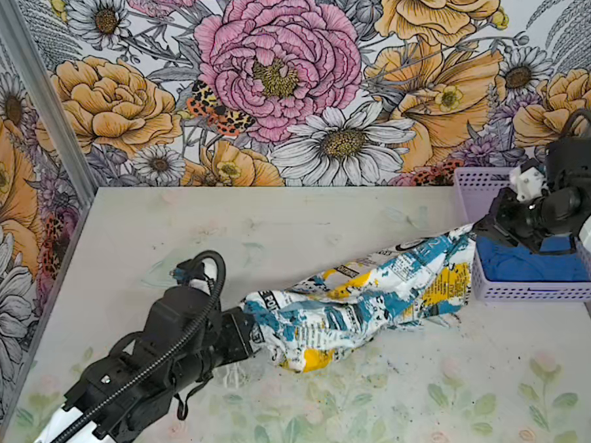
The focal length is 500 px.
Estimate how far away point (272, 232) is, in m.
1.156
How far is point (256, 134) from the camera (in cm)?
115.4
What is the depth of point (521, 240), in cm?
75.4
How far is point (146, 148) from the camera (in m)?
1.180
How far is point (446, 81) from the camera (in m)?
1.046
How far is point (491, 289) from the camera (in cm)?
99.6
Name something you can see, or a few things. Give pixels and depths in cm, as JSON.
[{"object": "lavender plastic laundry basket", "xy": [479, 188], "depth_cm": 120.7}, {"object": "white teal yellow printed garment", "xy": [308, 323], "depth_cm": 76.8}, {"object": "blue cloth garment", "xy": [507, 260], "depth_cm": 105.4}]
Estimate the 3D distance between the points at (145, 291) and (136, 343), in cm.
53.2
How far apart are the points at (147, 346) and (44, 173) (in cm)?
71.9
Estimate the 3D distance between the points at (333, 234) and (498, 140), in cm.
44.5
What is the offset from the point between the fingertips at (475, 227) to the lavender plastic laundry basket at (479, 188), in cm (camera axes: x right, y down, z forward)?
13.2, -10.0, 35.9
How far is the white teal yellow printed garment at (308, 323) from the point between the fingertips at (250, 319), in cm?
9.2
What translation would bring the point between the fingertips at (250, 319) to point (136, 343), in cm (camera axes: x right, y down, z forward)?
-10.0, -0.8, -20.2
